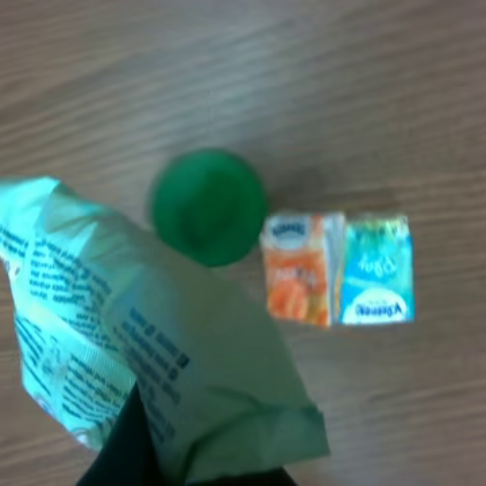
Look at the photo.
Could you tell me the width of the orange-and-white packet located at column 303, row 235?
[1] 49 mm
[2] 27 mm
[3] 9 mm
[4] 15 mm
[1] 49 mm
